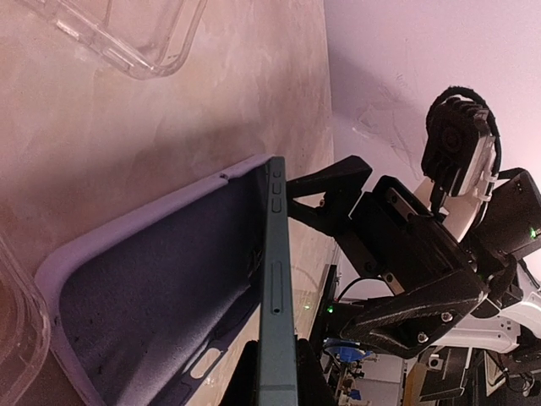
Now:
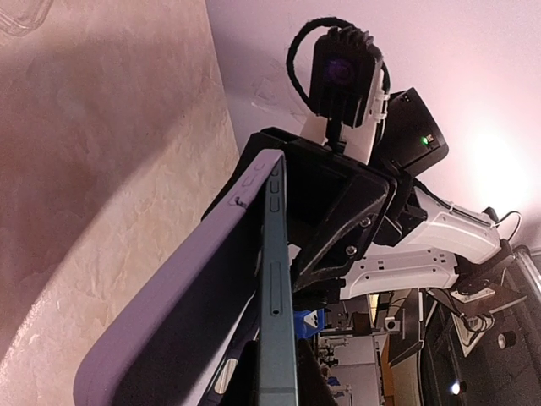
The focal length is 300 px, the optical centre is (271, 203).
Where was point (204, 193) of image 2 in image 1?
[306, 234]
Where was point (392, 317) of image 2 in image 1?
[437, 355]
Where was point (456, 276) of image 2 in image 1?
[517, 345]
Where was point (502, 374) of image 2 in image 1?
out of view
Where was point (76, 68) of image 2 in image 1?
[216, 117]
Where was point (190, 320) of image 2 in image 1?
on the gripper
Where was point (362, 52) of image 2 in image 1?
moved
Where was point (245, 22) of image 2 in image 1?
[360, 42]
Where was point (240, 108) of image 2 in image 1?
[340, 131]
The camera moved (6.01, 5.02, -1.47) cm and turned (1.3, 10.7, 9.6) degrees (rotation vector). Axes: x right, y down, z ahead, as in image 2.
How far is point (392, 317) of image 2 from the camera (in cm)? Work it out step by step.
Match in image 1: (437, 355)
Lens distortion: too large to triangulate
Depth ≈ 85.5 cm
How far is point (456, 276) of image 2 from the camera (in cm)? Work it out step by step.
Match in image 1: (517, 345)
Lens distortion: too large to triangulate
Depth ≈ 40.8 cm
